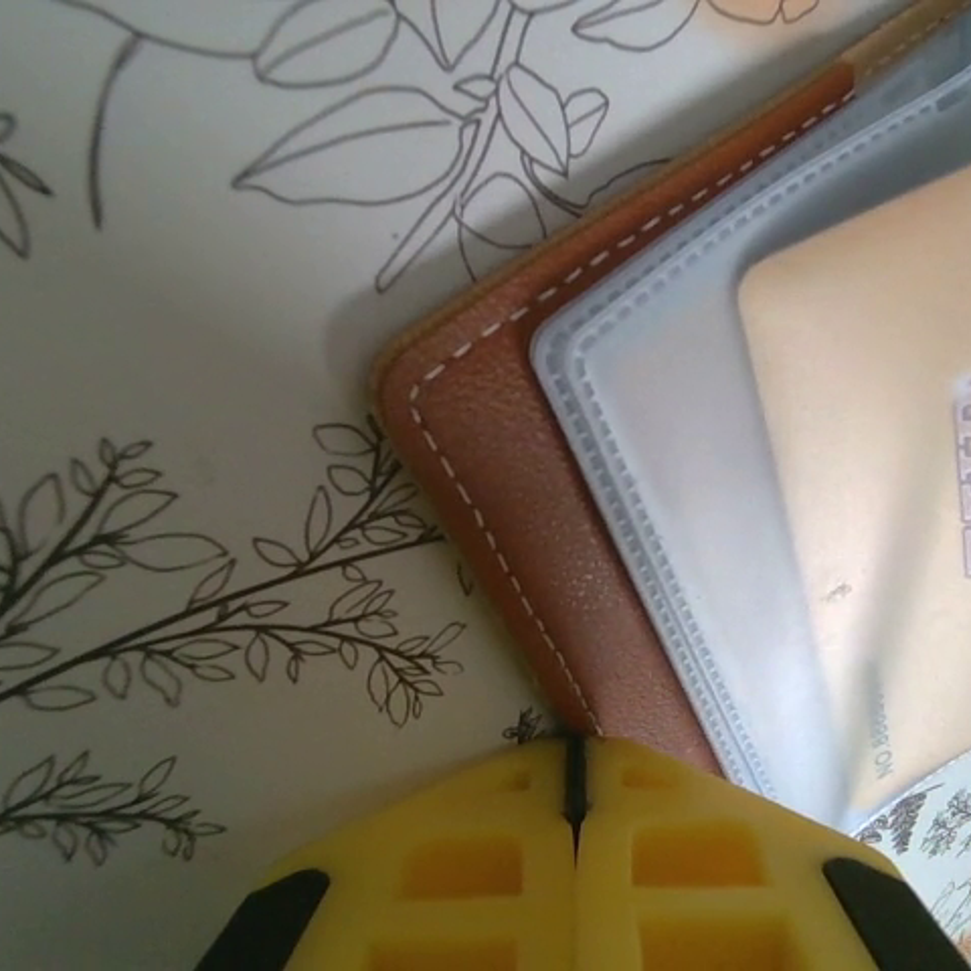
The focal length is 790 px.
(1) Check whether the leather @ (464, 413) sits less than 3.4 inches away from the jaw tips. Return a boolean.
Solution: True
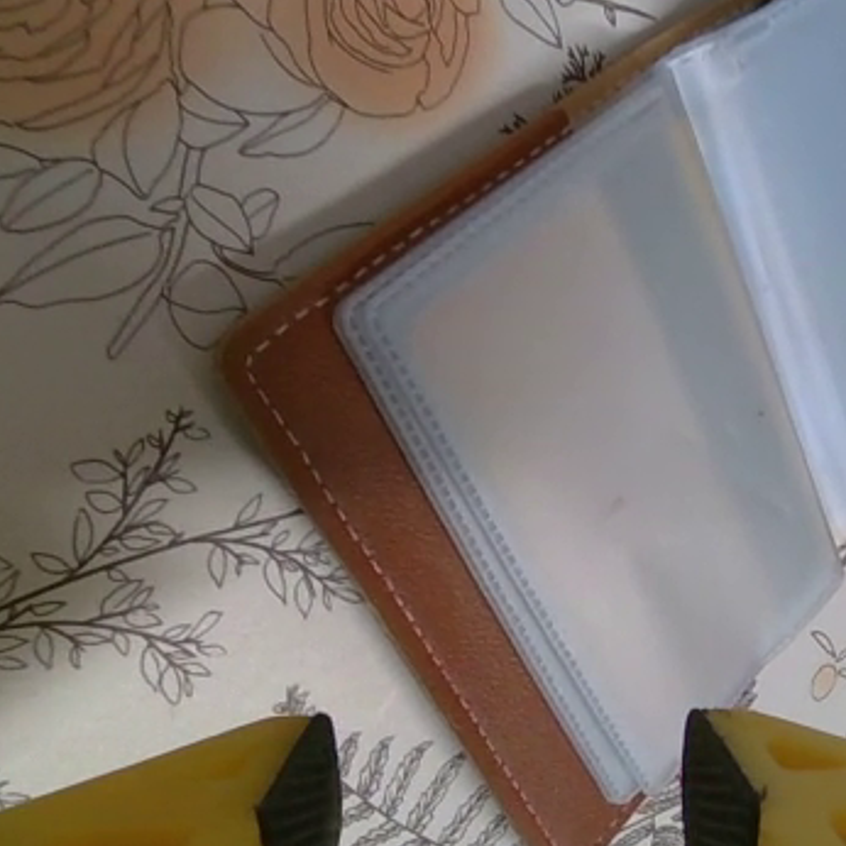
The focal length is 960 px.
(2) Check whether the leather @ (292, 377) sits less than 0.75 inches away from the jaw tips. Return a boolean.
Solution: False
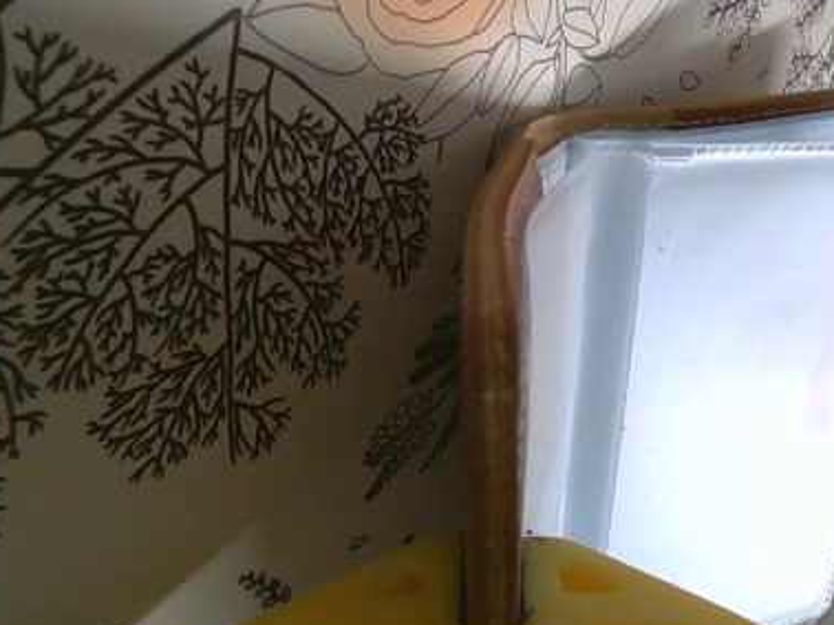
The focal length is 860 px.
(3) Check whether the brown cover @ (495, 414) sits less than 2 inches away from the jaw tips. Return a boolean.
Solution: True
